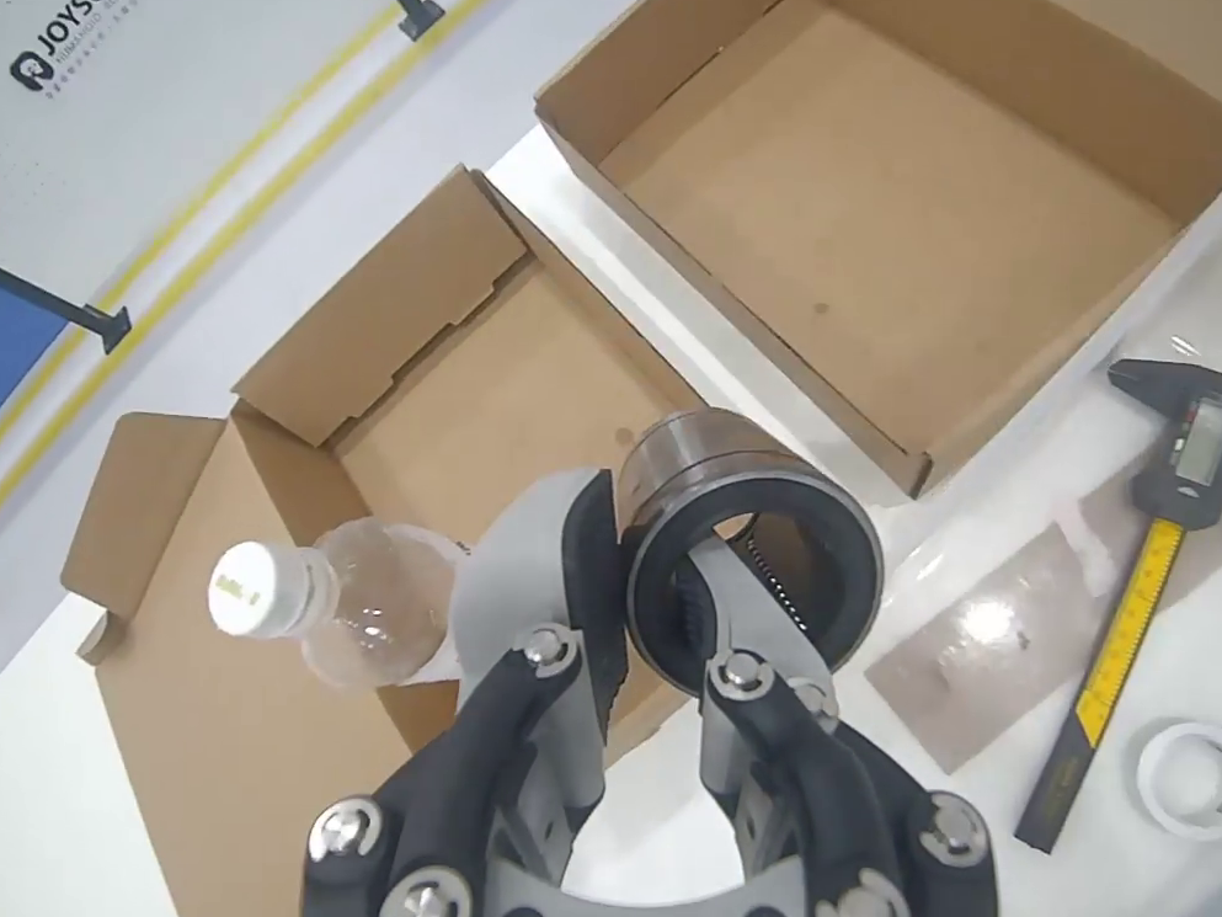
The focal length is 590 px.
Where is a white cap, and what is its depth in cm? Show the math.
Position in the image: (265, 590)
Opposite edges: (267, 638), (276, 546)
Span in the image = √((276 − 267)² + (638 − 546)²) = 92 px
True span ≈ 2.9 cm
Depth = focal length × true span ÷ span in the image = 590 × 2.9 ÷ 92 = 18.6 cm
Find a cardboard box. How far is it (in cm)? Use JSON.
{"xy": [927, 112], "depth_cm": 34.1}
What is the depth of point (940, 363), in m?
0.309
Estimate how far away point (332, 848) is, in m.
0.070
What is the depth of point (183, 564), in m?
0.394
